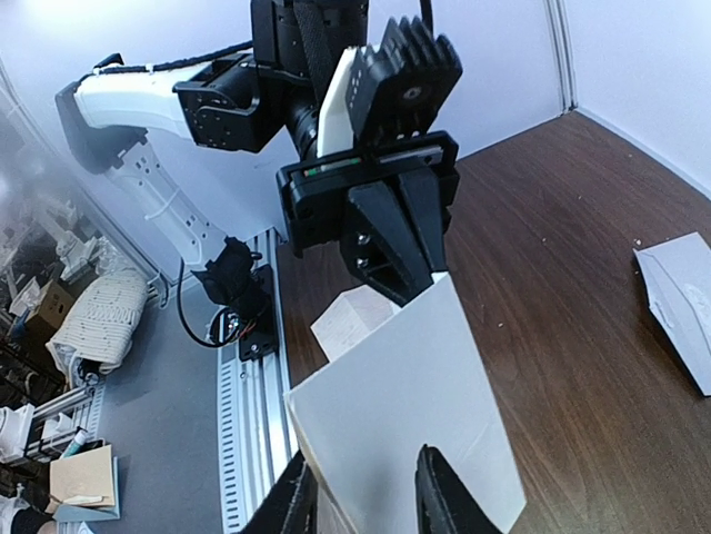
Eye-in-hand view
point (164,350) behind point (107,111) (depth): 0.350 m.
sensor-to-point (219,18) distance: 0.489 m.
which nearer point (471,29) or point (153,198): Point (153,198).
distance from camera to point (558,345): 0.391 m.
